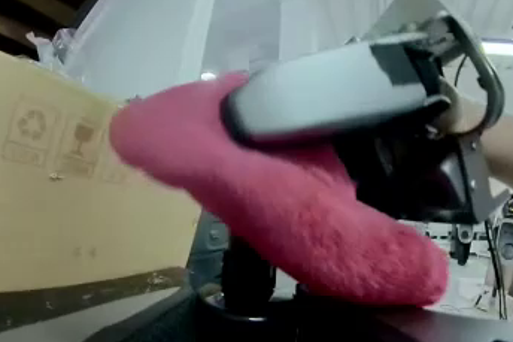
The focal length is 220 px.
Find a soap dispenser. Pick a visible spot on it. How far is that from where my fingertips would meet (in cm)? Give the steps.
Where the fingertips would meet: pixel (261, 284), depth: about 11.0 cm
Soap dispenser: pixel (245, 275), depth: about 6.8 cm
Forward = object depth - fingertip depth = 6.8 - 11.0 = -4.2 cm
Right of the fingertips: about -0.8 cm
Down from the fingertips: about -2.3 cm
Distance = sqrt(forward^2 + right^2 + down^2) = sqrt((-4.2)^2 + (-0.8)^2 + (-2.3)^2) = 4.9 cm
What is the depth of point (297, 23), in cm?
149.1
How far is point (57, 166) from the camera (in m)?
0.220
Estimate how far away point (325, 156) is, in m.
0.099
